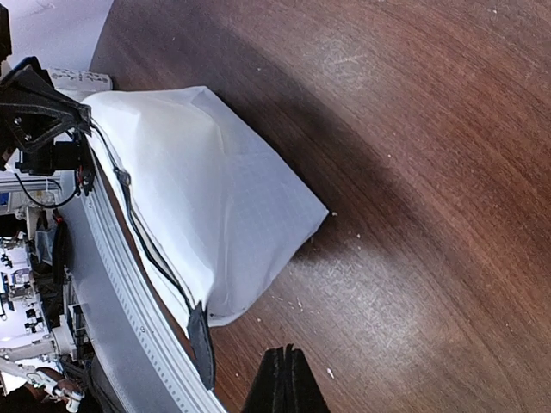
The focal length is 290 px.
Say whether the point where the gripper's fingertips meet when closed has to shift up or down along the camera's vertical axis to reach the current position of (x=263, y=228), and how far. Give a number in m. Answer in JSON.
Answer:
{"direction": "up", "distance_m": 0.042}

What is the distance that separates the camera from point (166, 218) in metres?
0.14

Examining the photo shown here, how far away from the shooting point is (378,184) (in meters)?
0.17

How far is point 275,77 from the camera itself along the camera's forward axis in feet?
0.69

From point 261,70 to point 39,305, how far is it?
379.5cm

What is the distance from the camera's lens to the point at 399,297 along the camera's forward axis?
16.5 cm

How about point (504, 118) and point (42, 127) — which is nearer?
point (504, 118)

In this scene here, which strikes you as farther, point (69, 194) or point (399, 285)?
point (69, 194)

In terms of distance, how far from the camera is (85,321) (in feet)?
2.30

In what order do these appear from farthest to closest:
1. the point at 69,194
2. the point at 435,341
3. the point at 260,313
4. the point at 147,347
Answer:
the point at 69,194, the point at 147,347, the point at 260,313, the point at 435,341

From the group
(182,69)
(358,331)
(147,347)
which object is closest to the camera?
(358,331)

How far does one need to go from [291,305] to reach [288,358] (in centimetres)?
13.9

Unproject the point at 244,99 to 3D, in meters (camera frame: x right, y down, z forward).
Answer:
(-0.029, -0.087, 0.231)

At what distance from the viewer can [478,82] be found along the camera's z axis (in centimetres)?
12.6

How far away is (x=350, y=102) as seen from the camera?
17.6cm

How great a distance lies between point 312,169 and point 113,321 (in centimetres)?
53.4

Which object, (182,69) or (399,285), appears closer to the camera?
(399,285)

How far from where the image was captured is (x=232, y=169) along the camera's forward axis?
161 millimetres

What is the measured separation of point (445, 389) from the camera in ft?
0.47

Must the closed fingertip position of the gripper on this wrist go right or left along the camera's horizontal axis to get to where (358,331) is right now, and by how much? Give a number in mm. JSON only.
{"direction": "right", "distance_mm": 53}

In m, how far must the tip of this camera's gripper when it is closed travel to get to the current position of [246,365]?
0.20

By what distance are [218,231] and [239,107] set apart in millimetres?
134

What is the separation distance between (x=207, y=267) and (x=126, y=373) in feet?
1.95

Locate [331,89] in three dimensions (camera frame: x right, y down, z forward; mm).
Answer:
(34, -77, 184)

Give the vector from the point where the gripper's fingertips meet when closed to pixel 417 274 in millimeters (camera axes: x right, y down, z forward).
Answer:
(81, -13, 66)

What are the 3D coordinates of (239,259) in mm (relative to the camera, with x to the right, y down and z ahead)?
(-20, 28, 144)
